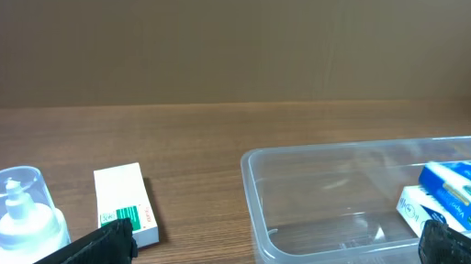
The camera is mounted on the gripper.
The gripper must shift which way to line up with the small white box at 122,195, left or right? Left for the small white box at 122,195.
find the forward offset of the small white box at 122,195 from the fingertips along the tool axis 18.4 cm ahead.
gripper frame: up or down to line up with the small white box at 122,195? Move down.
